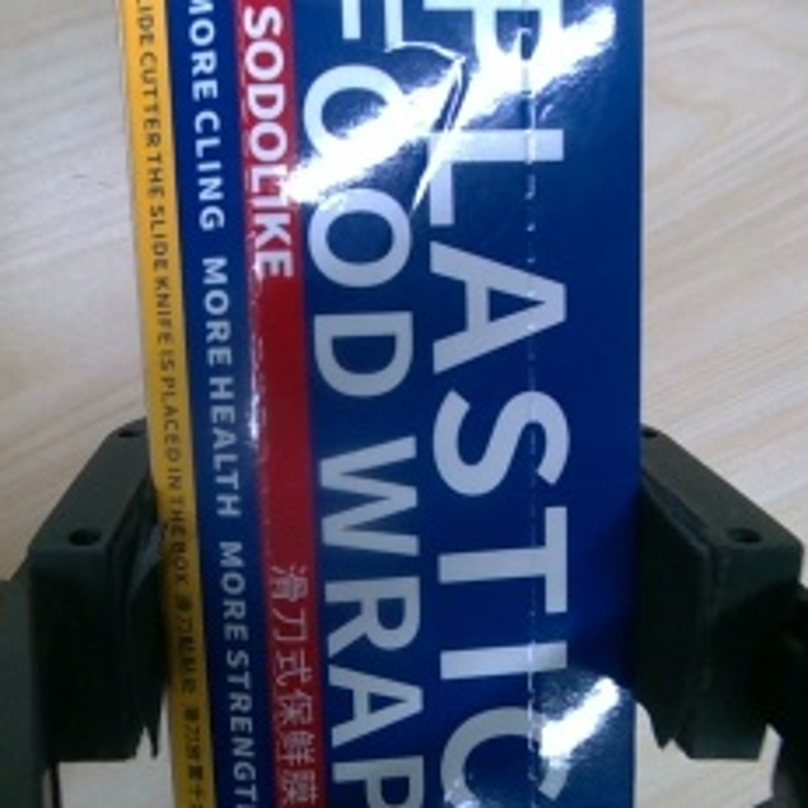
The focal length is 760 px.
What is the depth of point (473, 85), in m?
0.078
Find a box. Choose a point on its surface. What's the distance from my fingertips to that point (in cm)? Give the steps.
Where the fingertips would meet: at (373, 470), depth ≈ 11.4 cm
Box: at (386, 148), depth ≈ 7.9 cm
Ahead = object depth - fingertip depth = 7.9 - 11.4 = -3.5 cm
Right of the fingertips ≈ -0.1 cm
Down from the fingertips ≈ -3.6 cm
Straight-line distance = √(ahead² + right² + down²) = √((-3.5)² + (-0.1)² + (-3.6)²) = 5.0 cm
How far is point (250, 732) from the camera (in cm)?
8.6
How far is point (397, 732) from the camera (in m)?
0.086
